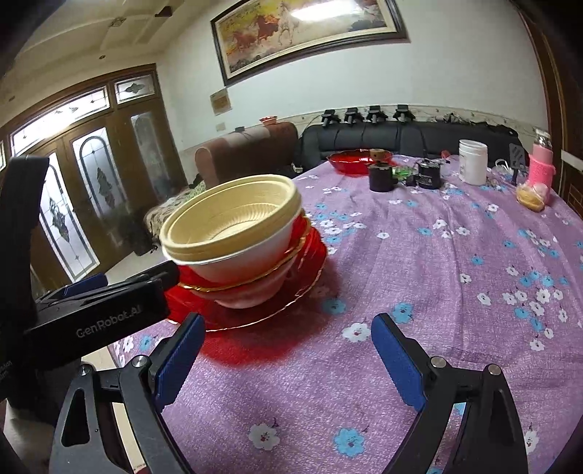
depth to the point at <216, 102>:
2125 mm.
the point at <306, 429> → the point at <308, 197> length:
444 mm.
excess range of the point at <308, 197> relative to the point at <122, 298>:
404 mm.
